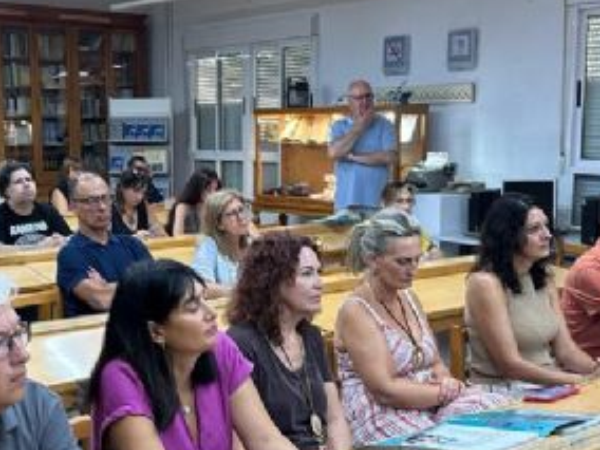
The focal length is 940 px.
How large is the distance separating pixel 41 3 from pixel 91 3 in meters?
0.65

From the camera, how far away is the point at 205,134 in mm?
10274

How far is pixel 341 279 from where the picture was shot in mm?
4233

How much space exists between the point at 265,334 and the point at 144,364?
1.97 ft

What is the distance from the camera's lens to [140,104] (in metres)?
9.95

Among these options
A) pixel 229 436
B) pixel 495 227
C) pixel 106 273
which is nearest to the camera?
pixel 229 436

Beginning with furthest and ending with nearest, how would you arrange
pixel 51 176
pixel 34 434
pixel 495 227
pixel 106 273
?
pixel 51 176, pixel 106 273, pixel 495 227, pixel 34 434

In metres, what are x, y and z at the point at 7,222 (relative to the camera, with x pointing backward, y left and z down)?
(-5.34, 1.70, -0.01)

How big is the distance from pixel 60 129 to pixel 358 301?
7.77 m

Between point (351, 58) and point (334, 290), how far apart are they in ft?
15.7

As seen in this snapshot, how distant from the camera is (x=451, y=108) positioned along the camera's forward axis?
25.7 ft

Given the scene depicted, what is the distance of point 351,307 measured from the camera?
9.02 feet

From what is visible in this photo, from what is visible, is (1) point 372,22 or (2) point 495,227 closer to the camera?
(2) point 495,227

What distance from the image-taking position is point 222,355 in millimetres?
2124

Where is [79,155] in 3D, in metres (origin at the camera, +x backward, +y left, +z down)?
(-10.07, 2.41, -0.76)

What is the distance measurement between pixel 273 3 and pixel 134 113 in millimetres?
1905

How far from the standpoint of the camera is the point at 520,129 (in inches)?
292

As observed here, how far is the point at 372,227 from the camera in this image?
2803 mm

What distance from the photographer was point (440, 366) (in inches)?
114

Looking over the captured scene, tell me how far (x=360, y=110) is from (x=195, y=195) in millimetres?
1706

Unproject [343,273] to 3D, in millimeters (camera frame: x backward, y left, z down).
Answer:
(-4494, -201, 232)

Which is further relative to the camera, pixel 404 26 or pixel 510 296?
pixel 404 26

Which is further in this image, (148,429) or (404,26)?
(404,26)
